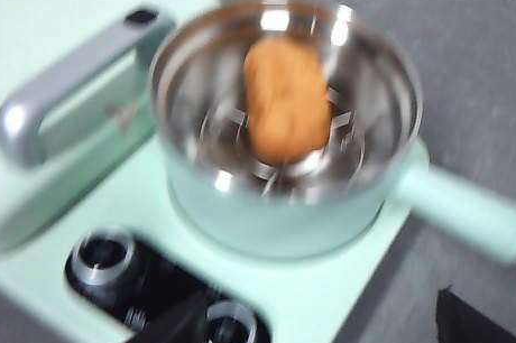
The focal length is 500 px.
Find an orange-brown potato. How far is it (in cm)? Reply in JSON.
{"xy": [285, 101], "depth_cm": 28.8}
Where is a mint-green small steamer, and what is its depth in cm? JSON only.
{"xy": [289, 218], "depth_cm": 27.0}
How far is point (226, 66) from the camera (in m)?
0.323
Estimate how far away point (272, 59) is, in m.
0.302
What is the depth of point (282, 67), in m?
0.299
